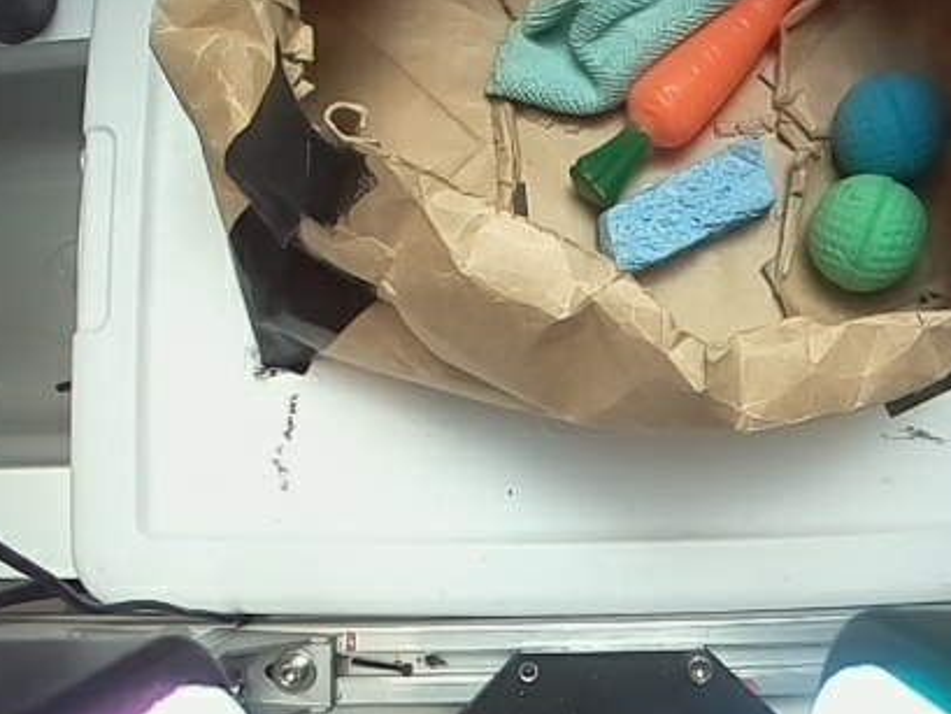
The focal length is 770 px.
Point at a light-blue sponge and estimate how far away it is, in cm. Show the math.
Location: (719, 191)
Edge pixels: (670, 178), (702, 242)
Size in pixels = sqrt((702 - 670)^2 + (242 - 178)^2) = 72 px
Real size ≈ 2.6 cm
Depth = focal length * real size / size in pixels = 770 * 2.6 / 72 = 27.8 cm
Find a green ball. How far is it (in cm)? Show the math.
Location: (870, 226)
Edge pixels: (840, 286), (893, 180)
Size in pixels = sqrt((893 - 840)^2 + (286 - 180)^2) = 119 px
Real size ≈ 3.9 cm
Depth = focal length * real size / size in pixels = 770 * 3.9 / 119 = 25.2 cm
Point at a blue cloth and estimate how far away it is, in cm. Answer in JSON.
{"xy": [580, 45], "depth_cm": 28.1}
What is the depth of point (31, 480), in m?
0.296
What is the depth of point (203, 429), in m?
0.282
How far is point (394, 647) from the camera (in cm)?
27.6
